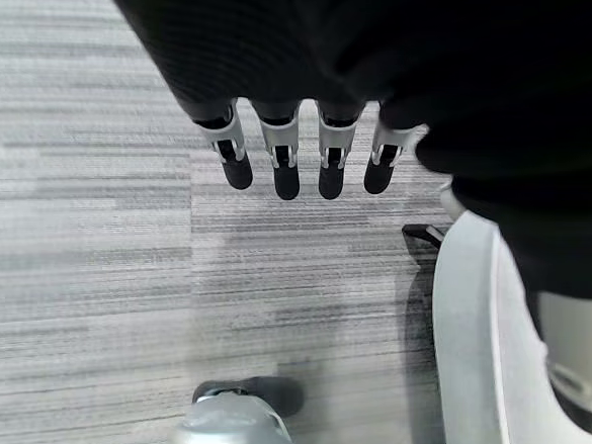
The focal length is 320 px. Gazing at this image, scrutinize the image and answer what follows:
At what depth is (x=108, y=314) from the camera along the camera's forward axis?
0.509 metres

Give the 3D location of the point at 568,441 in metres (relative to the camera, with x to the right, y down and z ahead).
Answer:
(0.261, 0.210, 0.286)

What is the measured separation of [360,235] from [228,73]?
534 mm

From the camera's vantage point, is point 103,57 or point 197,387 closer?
point 197,387

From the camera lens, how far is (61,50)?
57.8 centimetres

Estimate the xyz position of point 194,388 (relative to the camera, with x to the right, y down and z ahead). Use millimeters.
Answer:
(-162, 268, 503)

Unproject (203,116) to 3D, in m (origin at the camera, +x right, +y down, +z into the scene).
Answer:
(-0.028, -0.033, 0.101)

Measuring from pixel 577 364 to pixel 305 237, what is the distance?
19.80 inches

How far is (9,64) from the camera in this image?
0.561 m

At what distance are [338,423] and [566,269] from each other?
562mm

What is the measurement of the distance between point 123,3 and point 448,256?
41.9 centimetres

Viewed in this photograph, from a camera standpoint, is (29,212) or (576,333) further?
(29,212)

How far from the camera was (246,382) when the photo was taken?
51.4cm

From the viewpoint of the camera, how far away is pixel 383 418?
535 millimetres

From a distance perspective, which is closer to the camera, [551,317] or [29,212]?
[551,317]

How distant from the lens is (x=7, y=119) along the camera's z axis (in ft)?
1.787

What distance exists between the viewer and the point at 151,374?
0.500 metres

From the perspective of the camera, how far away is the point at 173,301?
52.4cm

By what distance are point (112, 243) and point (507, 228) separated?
578mm

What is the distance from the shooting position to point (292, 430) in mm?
508

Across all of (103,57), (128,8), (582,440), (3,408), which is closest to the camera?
(128,8)

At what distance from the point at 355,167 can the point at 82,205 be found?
48.3 centimetres

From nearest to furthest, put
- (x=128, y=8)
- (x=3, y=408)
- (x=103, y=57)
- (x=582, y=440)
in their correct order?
(x=128, y=8) → (x=582, y=440) → (x=3, y=408) → (x=103, y=57)
